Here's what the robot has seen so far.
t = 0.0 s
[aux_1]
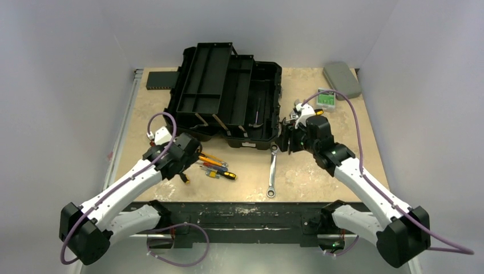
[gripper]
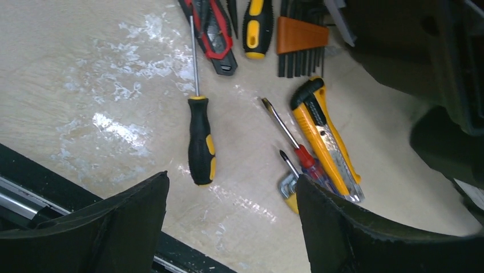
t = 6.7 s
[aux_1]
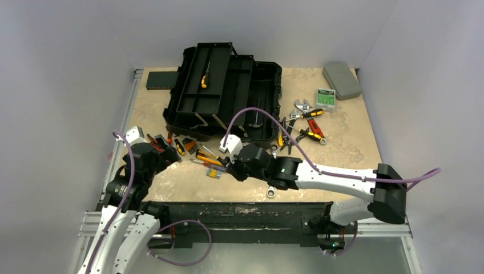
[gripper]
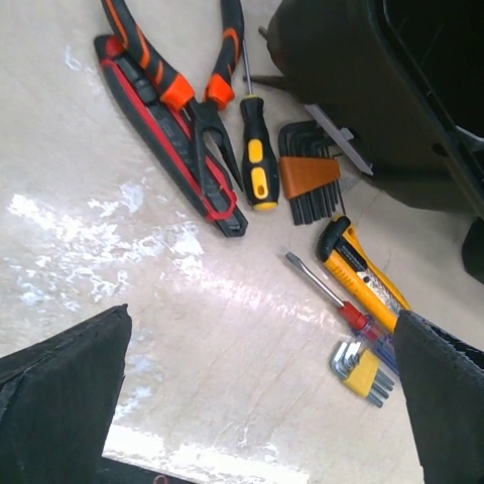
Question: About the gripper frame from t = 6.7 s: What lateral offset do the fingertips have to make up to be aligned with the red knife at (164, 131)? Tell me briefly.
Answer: Probably 7.4 centimetres left.

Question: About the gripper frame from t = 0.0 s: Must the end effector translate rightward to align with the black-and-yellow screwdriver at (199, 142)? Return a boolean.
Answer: false

